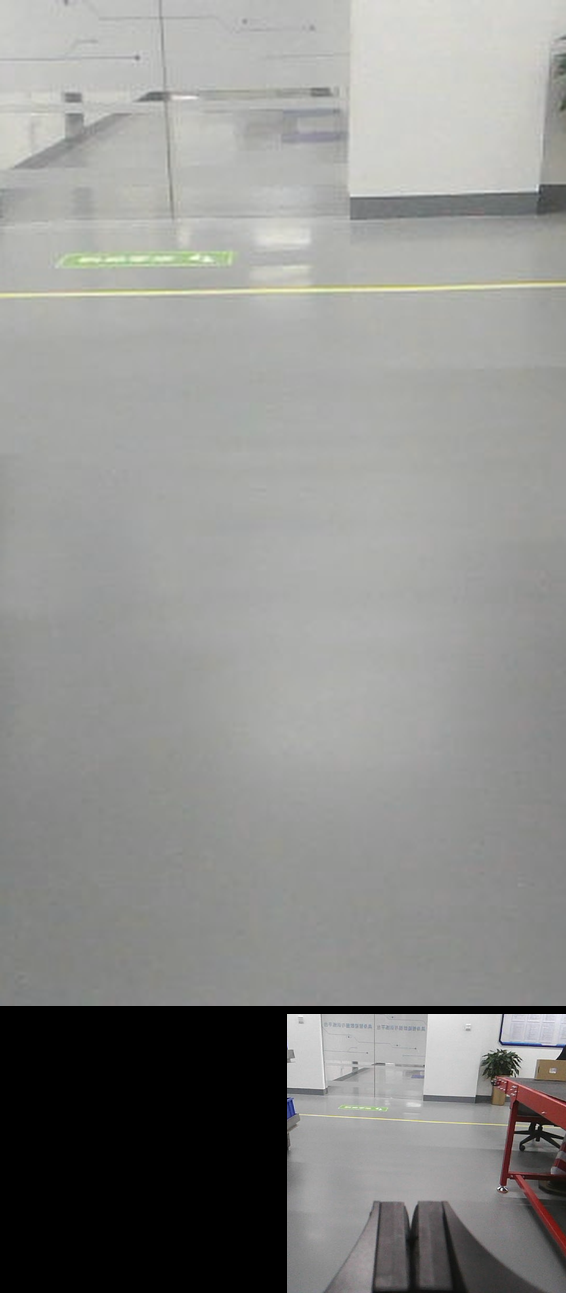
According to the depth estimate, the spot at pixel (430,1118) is 399 cm from the camera.
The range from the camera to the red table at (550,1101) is 146 cm.
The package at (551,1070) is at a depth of 224 cm.
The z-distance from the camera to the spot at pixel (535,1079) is 227 cm.
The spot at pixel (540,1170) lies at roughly 255 cm from the camera.
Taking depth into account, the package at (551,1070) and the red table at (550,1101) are 93 cm apart.
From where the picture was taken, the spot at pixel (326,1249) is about 145 cm away.
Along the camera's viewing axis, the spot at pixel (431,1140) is 312 cm out.
